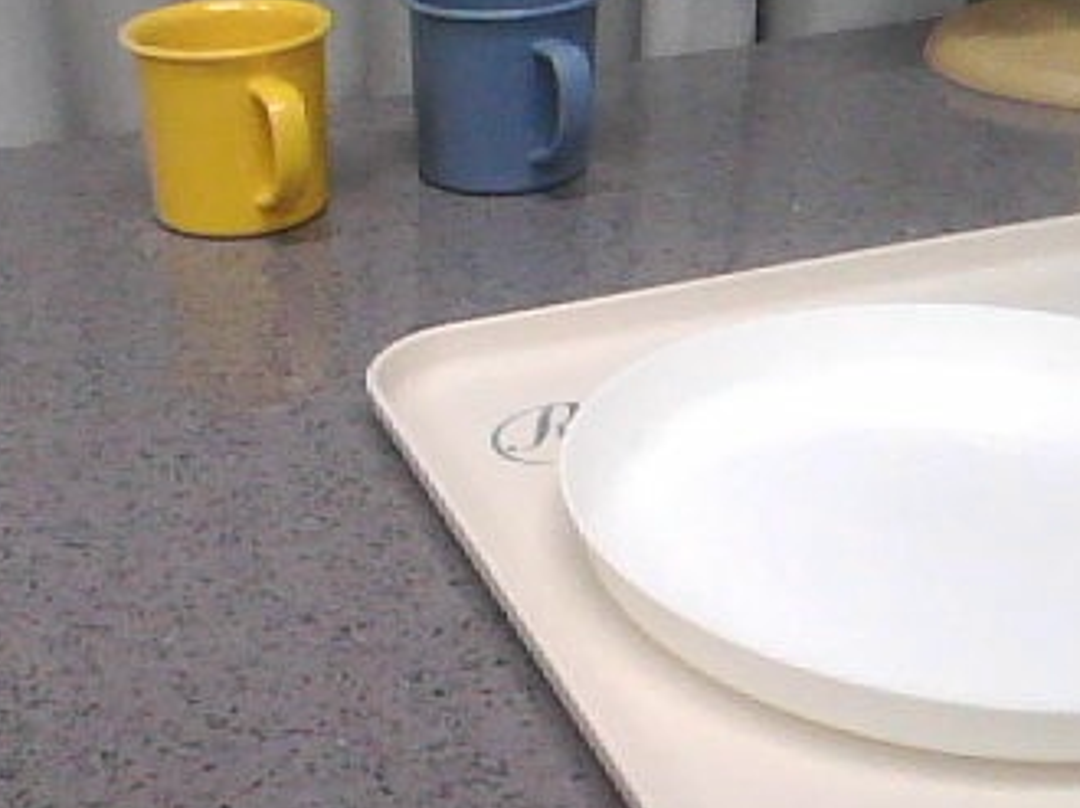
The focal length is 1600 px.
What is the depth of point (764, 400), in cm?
44.1
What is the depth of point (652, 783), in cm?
31.7
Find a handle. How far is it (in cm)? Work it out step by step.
Pixel: (283, 99)
Endpoints: (279, 78), (286, 206)
Size in pixels = √((286 − 279)² + (206 − 78)²) = 128 px
Physical size ≈ 4.4 cm
Distance from the camera = focal length × physical size / size in pixels = 1600 × 4.4 / 128 = 55.0 cm
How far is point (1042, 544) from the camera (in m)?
0.378
